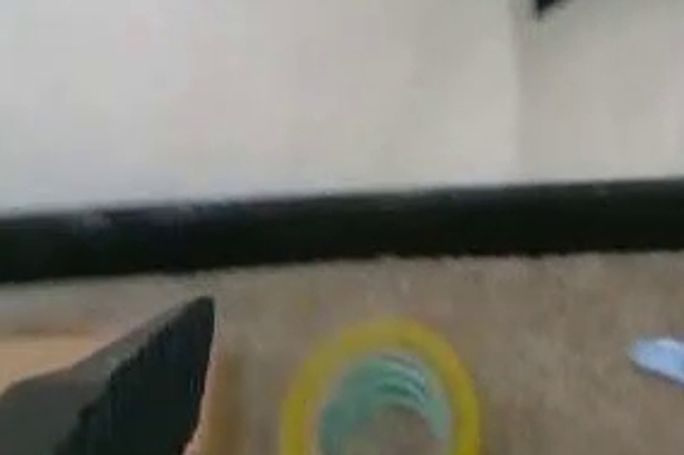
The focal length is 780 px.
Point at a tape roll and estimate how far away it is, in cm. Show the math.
Pixel: (386, 369)
Endpoints: (280, 436), (480, 436)
Span in pixels = 480 - 280 = 200 px
True span ~ 12.0 cm
Depth = focal length * true span / span in pixels = 780 * 12.0 / 200 = 46.8 cm
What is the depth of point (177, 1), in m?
0.451
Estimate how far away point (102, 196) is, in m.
0.541
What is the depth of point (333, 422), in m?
0.488
